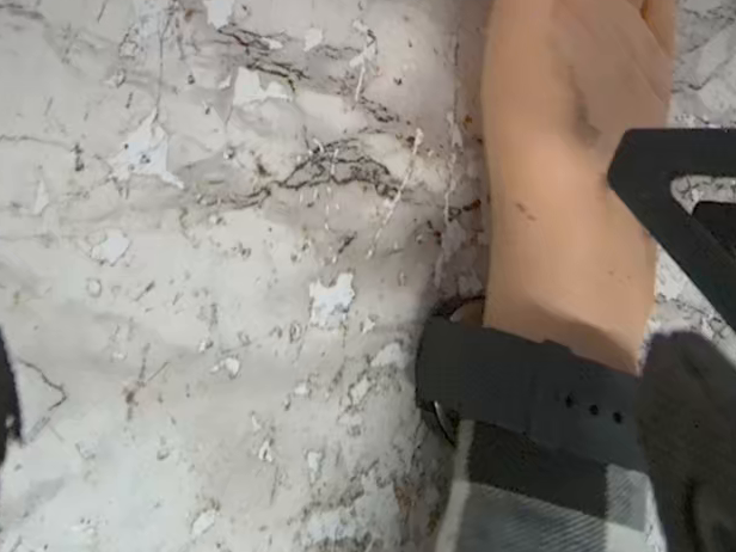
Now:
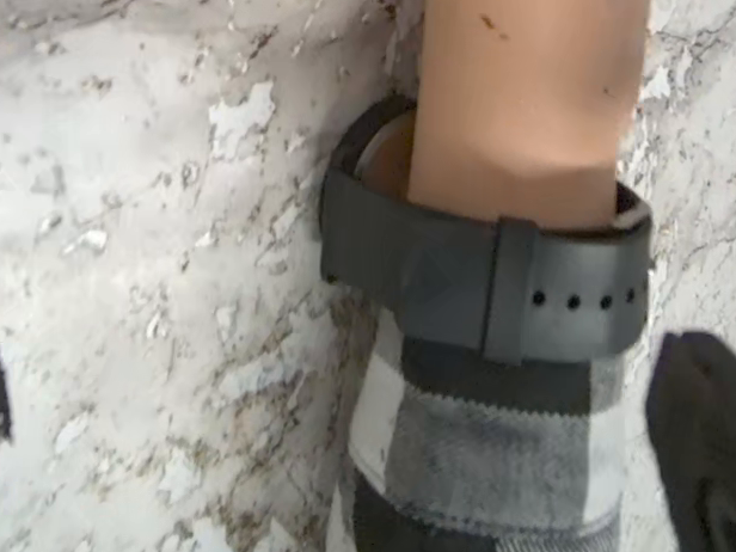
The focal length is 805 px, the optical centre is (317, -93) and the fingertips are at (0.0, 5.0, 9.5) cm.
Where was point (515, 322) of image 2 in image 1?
[551, 416]
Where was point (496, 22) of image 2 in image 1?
[526, 207]
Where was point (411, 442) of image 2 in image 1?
[472, 525]
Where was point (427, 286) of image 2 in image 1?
[487, 382]
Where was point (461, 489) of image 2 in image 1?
out of view
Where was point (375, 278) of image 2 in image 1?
[455, 391]
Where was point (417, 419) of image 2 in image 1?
[477, 506]
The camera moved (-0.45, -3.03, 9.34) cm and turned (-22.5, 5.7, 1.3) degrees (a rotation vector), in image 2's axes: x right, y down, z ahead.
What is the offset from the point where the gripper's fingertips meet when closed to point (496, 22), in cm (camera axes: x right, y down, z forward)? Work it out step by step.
In image 1: (526, 207)
Lens distortion: small, but non-square pixels can throw off triangulation
Estimated depth ≈ 14.8 cm
Right of the camera = (x − centre x) × depth ÷ focal length = (496 − 317) × 14.8 ÷ 805 = 3.3 cm
Down from the camera = (y − centre y) × depth ÷ focal length = (22 − (-93)) × 14.8 ÷ 805 = 2.1 cm
Offset = (right, down, depth) − fingertips = (3.3, 2.1, 14.8) − (0.0, 5.0, 9.5) = (3.3, -2.9, 5.3) cm
Between the fingers? no
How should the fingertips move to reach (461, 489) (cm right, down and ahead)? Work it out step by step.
In image 1: out of view, so can't triangulate
Estimated depth ≈ 14.3 cm
Right of the camera ≈ 2.6 cm
Down from the camera ≈ 9.7 cm
Offset = (right, down, depth) − fingertips = (2.6, 9.7, 14.3) − (0.0, 5.0, 9.5) = (2.6, 4.7, 4.8) cm
Between the fingers? no
